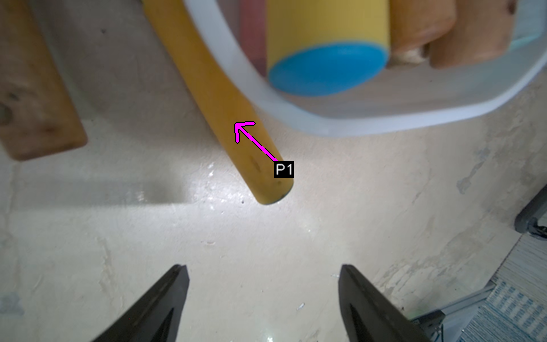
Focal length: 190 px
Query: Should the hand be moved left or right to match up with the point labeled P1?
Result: left
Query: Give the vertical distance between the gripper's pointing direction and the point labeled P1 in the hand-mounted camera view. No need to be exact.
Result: up: 6 centimeters
